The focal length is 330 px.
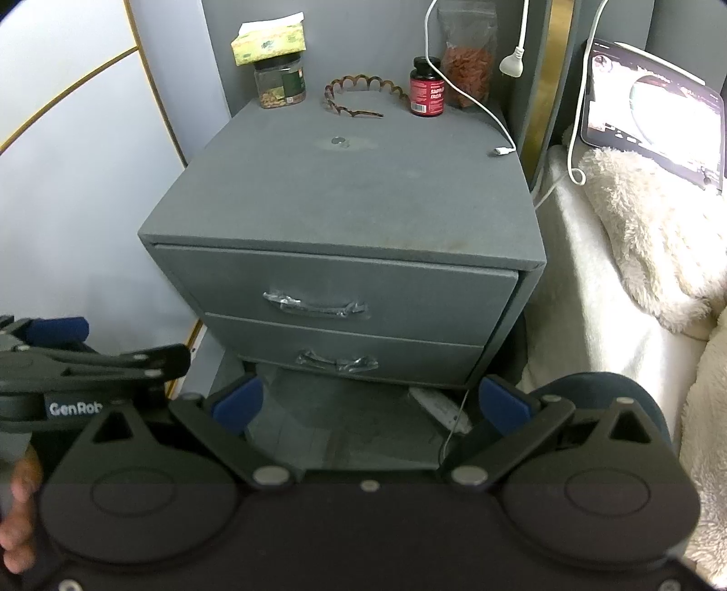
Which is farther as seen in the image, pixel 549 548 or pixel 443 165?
pixel 443 165

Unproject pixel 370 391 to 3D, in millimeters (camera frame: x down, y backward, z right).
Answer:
(228, -736, -9)

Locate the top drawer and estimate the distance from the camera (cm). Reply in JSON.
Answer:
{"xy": [346, 291], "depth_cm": 38.5}

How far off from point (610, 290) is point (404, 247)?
0.229 metres

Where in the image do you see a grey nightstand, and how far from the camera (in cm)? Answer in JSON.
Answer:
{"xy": [355, 200], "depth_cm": 36.4}

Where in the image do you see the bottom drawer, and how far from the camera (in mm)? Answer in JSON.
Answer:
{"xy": [350, 350], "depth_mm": 534}

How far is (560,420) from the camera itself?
2.60 inches

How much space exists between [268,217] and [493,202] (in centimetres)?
25.3

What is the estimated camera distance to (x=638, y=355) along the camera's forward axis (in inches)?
9.67

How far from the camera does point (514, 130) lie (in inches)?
17.04

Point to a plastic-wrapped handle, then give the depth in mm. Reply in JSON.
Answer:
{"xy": [317, 309], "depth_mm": 421}

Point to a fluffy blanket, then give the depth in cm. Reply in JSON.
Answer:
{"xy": [645, 237], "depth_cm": 26.0}

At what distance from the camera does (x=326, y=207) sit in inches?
14.23

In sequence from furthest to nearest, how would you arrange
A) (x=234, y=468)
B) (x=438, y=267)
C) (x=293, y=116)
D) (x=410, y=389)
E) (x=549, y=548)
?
(x=410, y=389), (x=293, y=116), (x=438, y=267), (x=234, y=468), (x=549, y=548)

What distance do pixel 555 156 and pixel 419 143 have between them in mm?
217

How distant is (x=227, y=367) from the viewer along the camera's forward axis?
78.7cm

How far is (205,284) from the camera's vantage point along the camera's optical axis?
42.9 centimetres

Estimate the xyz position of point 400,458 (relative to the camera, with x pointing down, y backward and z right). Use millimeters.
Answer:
(358, -649, 55)

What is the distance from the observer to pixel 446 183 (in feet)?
1.227

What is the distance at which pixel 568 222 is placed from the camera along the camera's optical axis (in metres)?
0.363

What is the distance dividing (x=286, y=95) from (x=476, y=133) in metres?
0.355

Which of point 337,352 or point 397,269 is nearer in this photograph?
point 397,269
